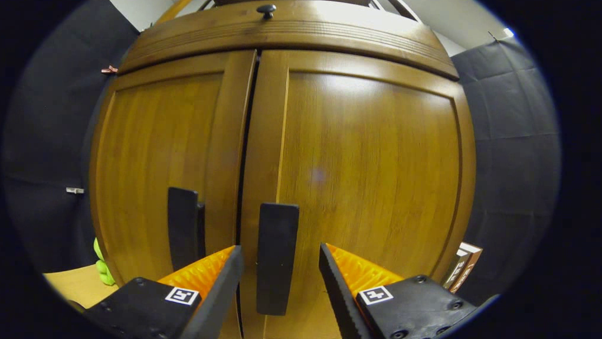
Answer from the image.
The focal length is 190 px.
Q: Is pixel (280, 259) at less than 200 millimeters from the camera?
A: yes
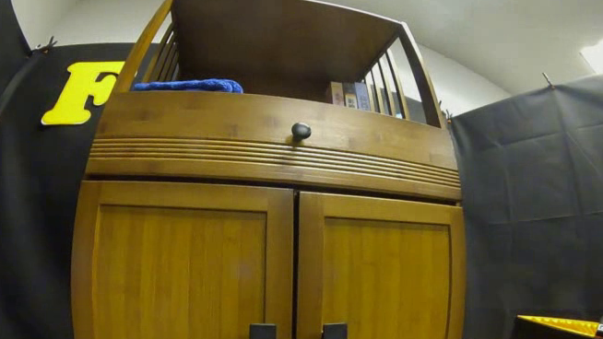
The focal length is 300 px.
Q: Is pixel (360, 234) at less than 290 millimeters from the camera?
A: no
